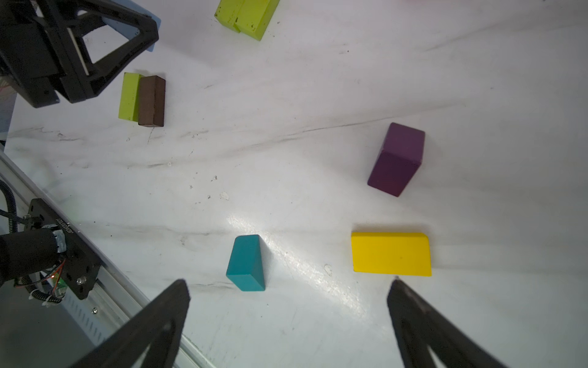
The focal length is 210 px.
[request] How far is the yellow block seen at <391, 254> from me, looking through this camera in inches?
[reply] 6.8 inches
[request] what is distance of pixel <222, 228> to the camera
Measure in inches.
[reply] 9.7 inches
[request] Distance from camera to pixel <353, 293>: does it exceed 19 inches? Return a boolean.
[reply] false
